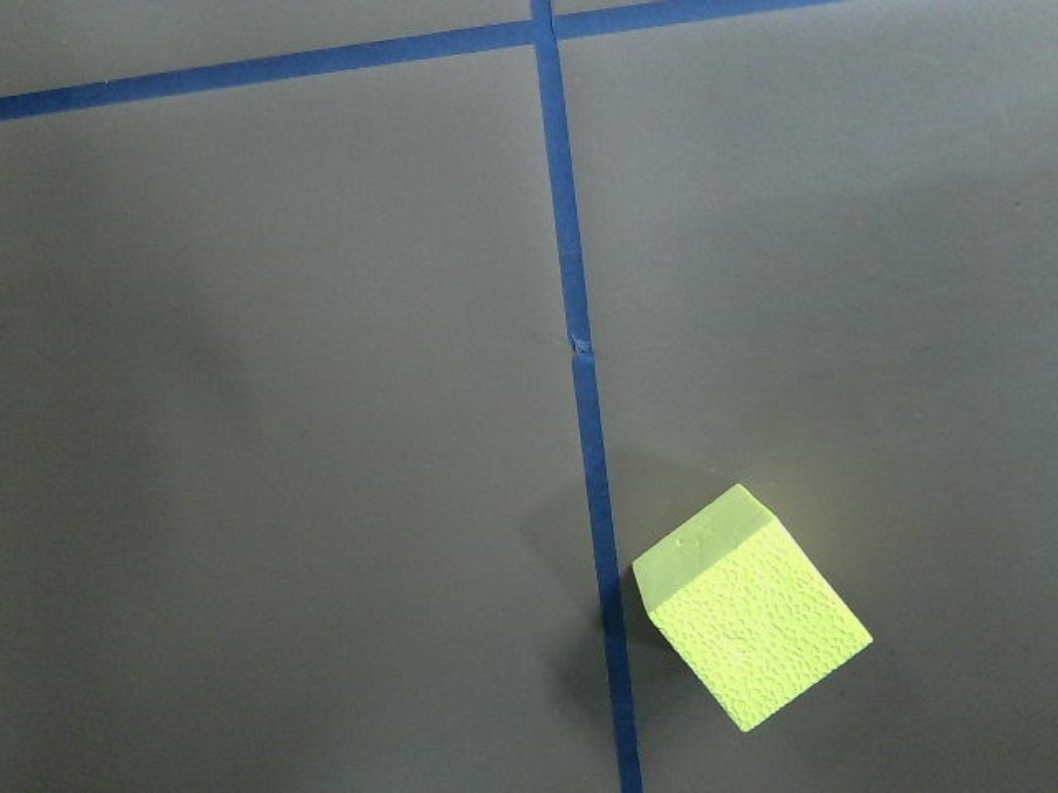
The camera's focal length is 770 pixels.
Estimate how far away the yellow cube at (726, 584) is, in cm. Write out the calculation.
Actual size ~ 8.2 cm
Edge pixels: (679, 525), (809, 688)
Apparent size = sqrt((809 - 679)**2 + (688 - 525)**2) = 208 px
Depth = focal length * actual size / apparent size = 770 * 8.2 / 208 = 30.4 cm
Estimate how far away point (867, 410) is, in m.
0.331
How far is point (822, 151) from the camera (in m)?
0.320
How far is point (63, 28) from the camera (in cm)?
32.4
